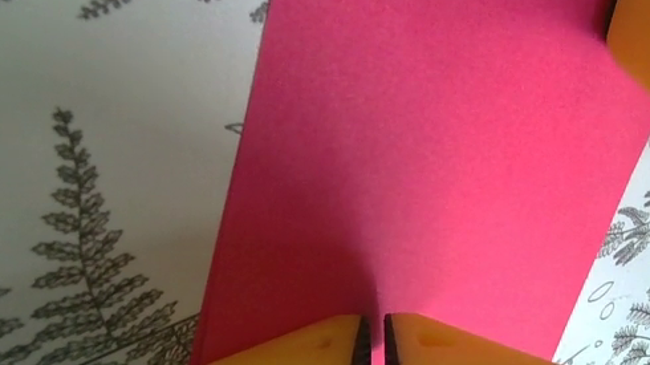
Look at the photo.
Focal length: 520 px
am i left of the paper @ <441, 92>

Yes

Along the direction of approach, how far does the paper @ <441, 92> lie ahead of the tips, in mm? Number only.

11

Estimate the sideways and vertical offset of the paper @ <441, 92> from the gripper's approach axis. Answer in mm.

right: 11 / up: 43

